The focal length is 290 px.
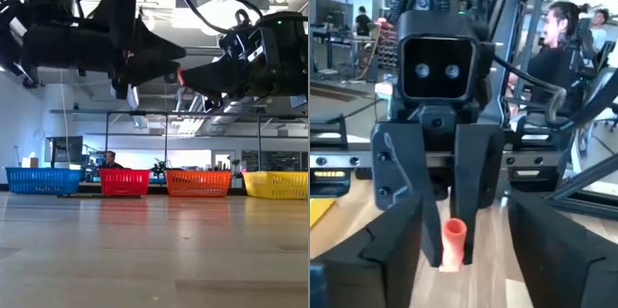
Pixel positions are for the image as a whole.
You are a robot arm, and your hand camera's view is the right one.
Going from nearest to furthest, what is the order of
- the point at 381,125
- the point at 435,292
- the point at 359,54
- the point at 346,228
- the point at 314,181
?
the point at 381,125, the point at 314,181, the point at 435,292, the point at 346,228, the point at 359,54

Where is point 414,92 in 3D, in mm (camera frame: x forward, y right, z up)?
(169, -30, 37)

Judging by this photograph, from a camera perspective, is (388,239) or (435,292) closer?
(388,239)

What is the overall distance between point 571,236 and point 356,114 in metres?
3.98

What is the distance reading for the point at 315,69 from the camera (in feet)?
16.45

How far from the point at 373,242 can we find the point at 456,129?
3.82 inches

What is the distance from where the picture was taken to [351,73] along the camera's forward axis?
5.28 metres

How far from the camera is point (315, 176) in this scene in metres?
0.18

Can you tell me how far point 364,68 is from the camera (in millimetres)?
5305

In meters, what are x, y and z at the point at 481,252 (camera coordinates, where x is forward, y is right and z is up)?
(0.404, 0.024, -0.139)

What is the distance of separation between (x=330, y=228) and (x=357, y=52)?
548.7cm

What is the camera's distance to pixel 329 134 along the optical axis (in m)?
0.17

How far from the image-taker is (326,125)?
167 mm

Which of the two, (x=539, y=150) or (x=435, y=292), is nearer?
(x=539, y=150)

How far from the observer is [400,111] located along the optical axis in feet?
0.54

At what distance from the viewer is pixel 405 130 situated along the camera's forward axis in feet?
0.49

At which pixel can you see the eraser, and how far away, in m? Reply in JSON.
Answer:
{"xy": [453, 243], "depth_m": 0.122}

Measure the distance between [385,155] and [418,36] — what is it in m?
0.07
